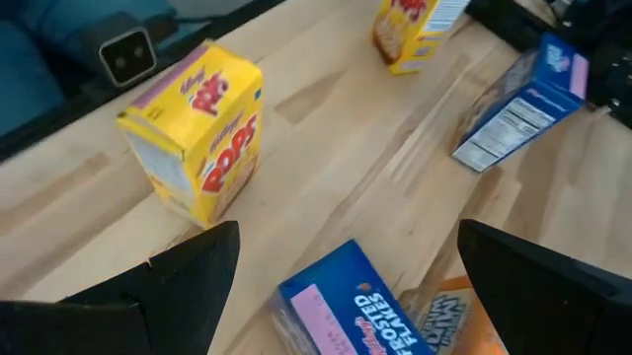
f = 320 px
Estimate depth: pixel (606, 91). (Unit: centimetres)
43.6 centimetres

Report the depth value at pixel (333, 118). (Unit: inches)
13.3 inches

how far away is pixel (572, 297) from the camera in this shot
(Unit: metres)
0.064 metres

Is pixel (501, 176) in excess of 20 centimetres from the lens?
yes

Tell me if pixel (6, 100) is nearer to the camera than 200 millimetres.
no

